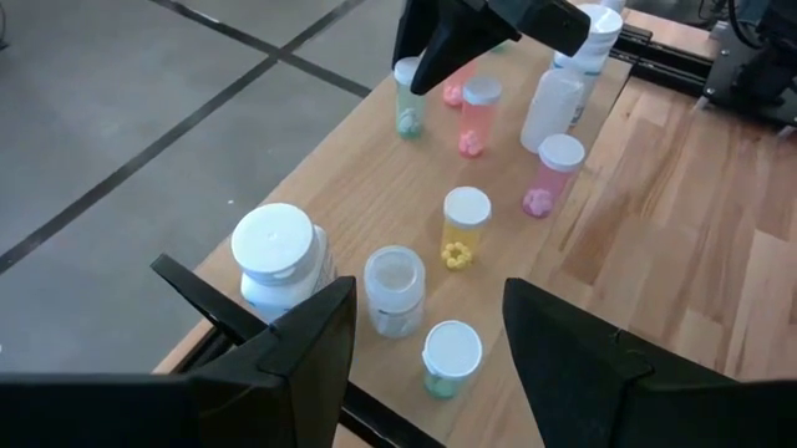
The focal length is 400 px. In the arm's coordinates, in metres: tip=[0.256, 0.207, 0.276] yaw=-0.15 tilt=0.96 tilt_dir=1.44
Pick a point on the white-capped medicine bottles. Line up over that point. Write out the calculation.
White-capped medicine bottles: pixel (463, 223)
Where the gripper would land: (425, 406)
Offset right in the image ≈ 0.022 m
Offset up in the image ≈ 0.082 m
Image right, in the arm's axes = (cos(yaw), sin(yaw)) = (cos(-0.15), sin(-0.15)) = (0.989, -0.149)
Image up, in the arm's axes = (-sin(yaw), cos(yaw)) = (0.149, 0.989)
Move = offset right * image right + offset up * image up = 0.022 * (0.989, -0.149) + 0.082 * (0.149, 0.989) = (0.034, 0.078) m
New position = tip + move = (0.256, 0.207) + (0.034, 0.078) = (0.290, 0.285) m
Length of the move = sqrt(0.034^2 + 0.078^2) = 0.085 m
Lined up before the move (within 0.02 m)? 0.085 >= 0.02, so no
